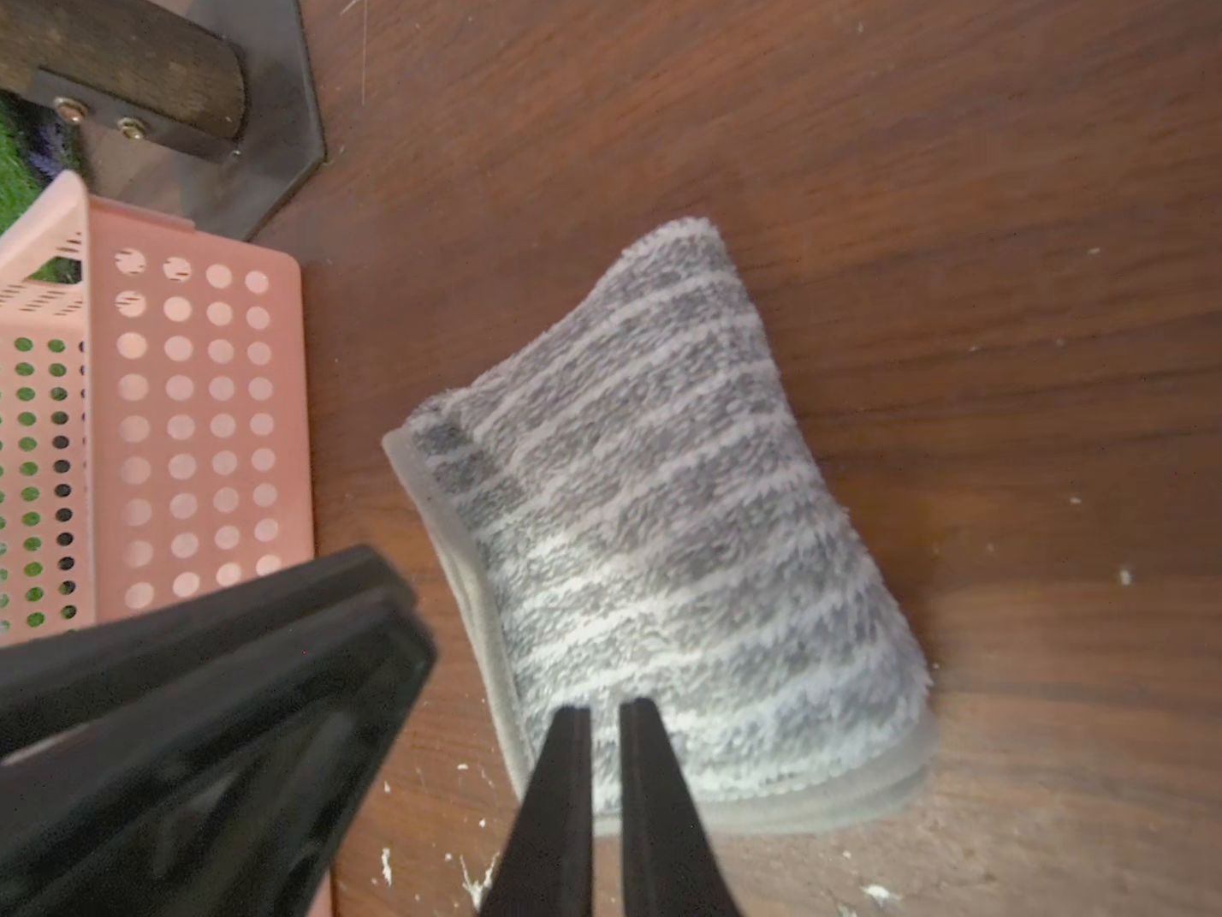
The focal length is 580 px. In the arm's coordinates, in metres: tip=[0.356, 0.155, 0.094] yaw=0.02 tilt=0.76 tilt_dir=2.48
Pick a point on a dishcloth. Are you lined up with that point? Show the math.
Dishcloth: pixel (673, 529)
Going straight down, the gripper lands at: (689, 650)
Offset right in the picture ≈ -0.003 m
Offset up in the picture ≈ 0.025 m
Picture right, in the arm's axes = (cos(yaw), sin(yaw)) = (cos(0.02), sin(0.02)) = (1.000, 0.020)
Picture up, in the arm's axes = (-sin(yaw), cos(yaw)) = (-0.020, 1.000)
Move = offset right * picture right + offset up * picture up = -0.003 * (1.000, 0.020) + 0.025 * (-0.020, 1.000) = (-0.004, 0.025) m
Target = tip + move = (0.356, 0.155) + (-0.004, 0.025) = (0.352, 0.180) m
Length of the move = sqrt((-0.004)^2 + 0.025^2) = 0.025 m
Lined up (within 0.02 m)? 0.025 >= 0.02, so no
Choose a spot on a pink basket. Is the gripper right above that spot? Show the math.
Pink basket: pixel (186, 424)
Going straight down, the gripper lands at: (689, 650)
Offset right in the picture ≈ -0.207 m
Offset up in the picture ≈ 0.041 m
Picture right, in the arm's axes = (cos(yaw), sin(yaw)) = (cos(0.02), sin(0.02)) = (1.000, 0.020)
Picture up, in the arm's axes = (-sin(yaw), cos(yaw)) = (-0.020, 1.000)
Move = offset right * picture right + offset up * picture up = -0.207 * (1.000, 0.020) + 0.041 * (-0.020, 1.000) = (-0.208, 0.037) m
Target = tip + move = (0.356, 0.155) + (-0.208, 0.037) = (0.148, 0.192) m
Length of the move = sqrt((-0.208)^2 + 0.037^2) = 0.211 m
Lined up (within 0.02 m)? 0.211 >= 0.02, so no
